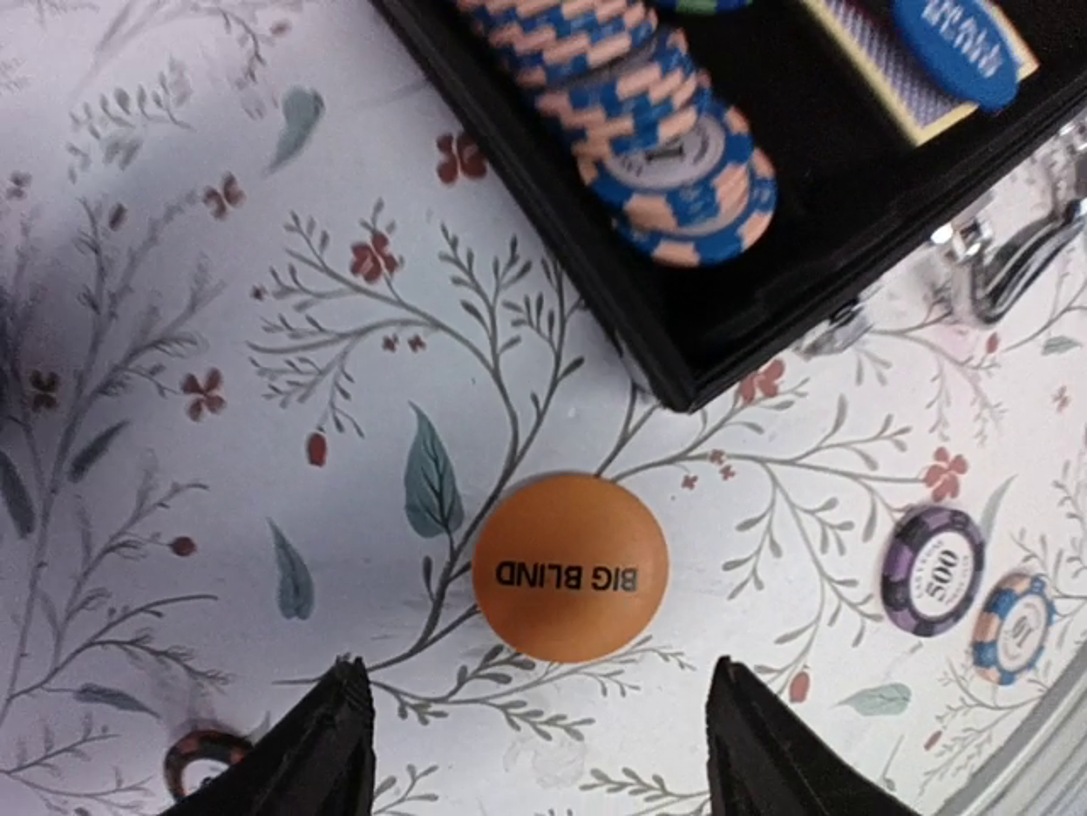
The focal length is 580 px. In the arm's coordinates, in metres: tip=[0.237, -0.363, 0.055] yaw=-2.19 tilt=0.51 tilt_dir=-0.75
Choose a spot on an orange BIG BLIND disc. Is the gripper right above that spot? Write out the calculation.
Orange BIG BLIND disc: at (573, 568)
Going straight down, the gripper lands at: (528, 622)
Offset right in the image ≈ 0.011 m
Offset up in the image ≈ 0.014 m
Image right, in the arm's axes = (cos(yaw), sin(yaw)) = (cos(-2.19), sin(-2.19)) = (-0.580, -0.814)
Image up, in the arm's axes = (-sin(yaw), cos(yaw)) = (0.814, -0.580)
Move = offset right * image right + offset up * image up = 0.011 * (-0.580, -0.814) + 0.014 * (0.814, -0.580) = (0.005, -0.017) m
Target = tip + move = (0.237, -0.363) + (0.005, -0.017) = (0.242, -0.380) m
Length of the move = sqrt(0.005^2 + (-0.017)^2) = 0.018 m
Lined up (within 0.02 m)? 0.018 < 0.02, so yes
